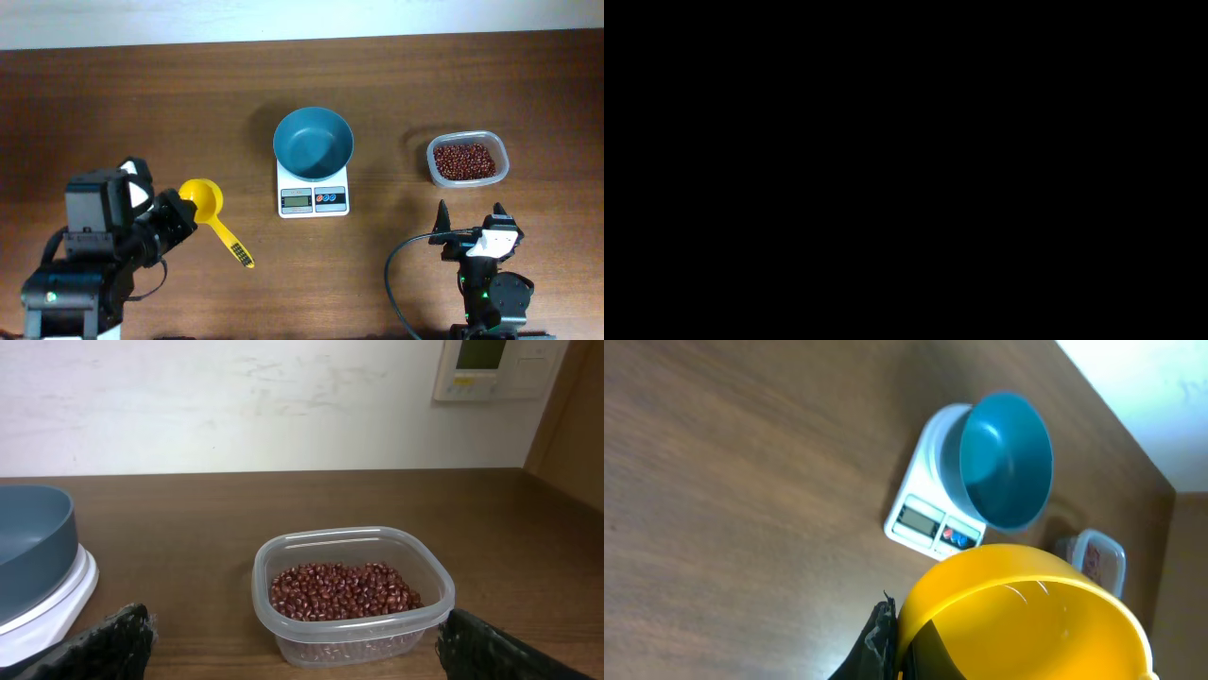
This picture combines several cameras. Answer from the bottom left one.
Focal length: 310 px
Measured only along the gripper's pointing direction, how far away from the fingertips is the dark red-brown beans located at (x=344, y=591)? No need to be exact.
Roughly 15 cm ahead of the tips.
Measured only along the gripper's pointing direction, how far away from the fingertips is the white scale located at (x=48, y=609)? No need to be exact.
Roughly 14 cm ahead of the tips.
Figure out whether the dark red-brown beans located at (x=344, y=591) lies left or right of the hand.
The dark red-brown beans located at (x=344, y=591)? right.
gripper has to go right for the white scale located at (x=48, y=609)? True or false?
false
